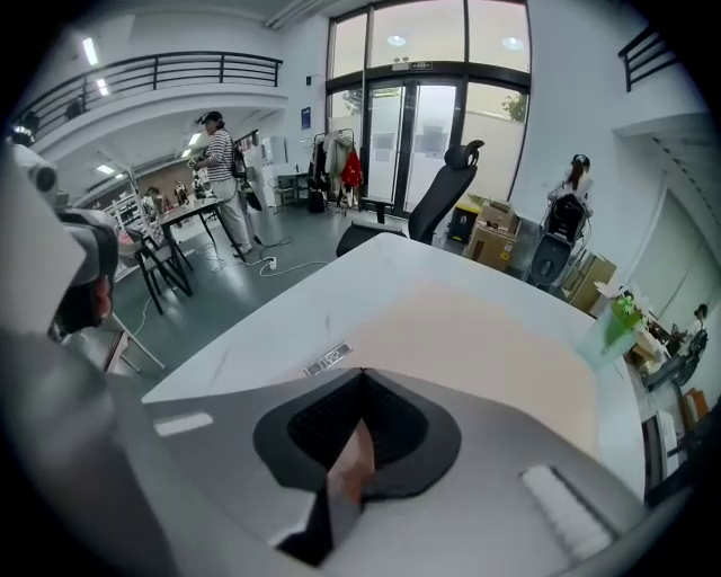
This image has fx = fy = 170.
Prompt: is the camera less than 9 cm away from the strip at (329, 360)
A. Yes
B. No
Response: B.

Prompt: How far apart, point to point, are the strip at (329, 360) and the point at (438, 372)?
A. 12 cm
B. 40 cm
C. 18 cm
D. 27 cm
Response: A.

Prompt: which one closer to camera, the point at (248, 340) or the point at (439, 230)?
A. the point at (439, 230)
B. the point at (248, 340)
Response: B.

